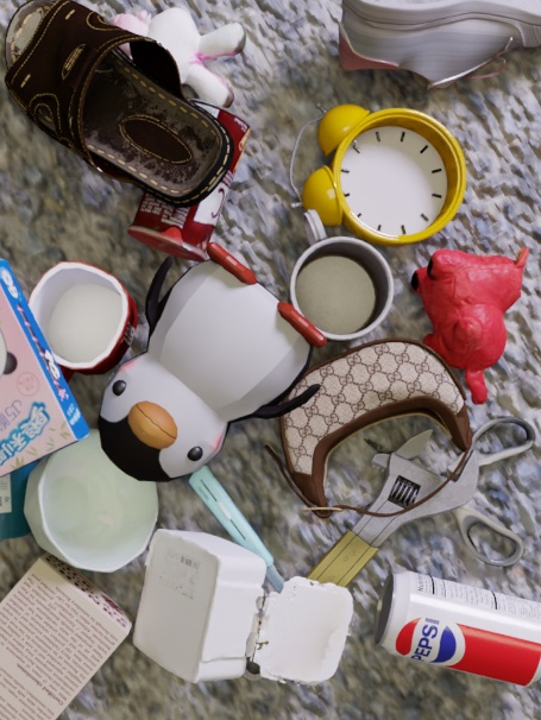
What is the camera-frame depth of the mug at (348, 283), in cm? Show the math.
Edges: (318, 213), (318, 329)
Real size parallel to the image plane: about 9.7 cm
Size in the image = 329 - 213 = 116 px
Focal length: about 1090 px
Distance = focal length * real size / size in the image = 1090 * 9.7 / 116 = 91.1 cm
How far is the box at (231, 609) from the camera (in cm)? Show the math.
Edges: (138, 605), (354, 605)
Real size parallel to the image plane: about 17.6 cm
Size in the image = 354 - 138 = 216 px
Distance = focal length * real size / size in the image = 1090 * 17.6 / 216 = 88.8 cm
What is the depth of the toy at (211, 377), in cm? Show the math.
Edges: (270, 292), (121, 471)
Real size parallel to the image plane: about 18.8 cm
Size in the image = sqrt((270 - 121)^2 + (471 - 292)^2) = 233 px
Distance = focal length * real size / size in the image = 1090 * 18.8 / 233 = 87.9 cm
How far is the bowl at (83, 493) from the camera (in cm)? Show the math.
Edges: (38, 462), (141, 554)
Real size parallel to the image plane: about 11.5 cm
Size in the image = sqrt((141 - 38)^2 + (554 - 462)^2) = 138 px
Distance = focal length * real size / size in the image = 1090 * 11.5 / 138 = 90.8 cm
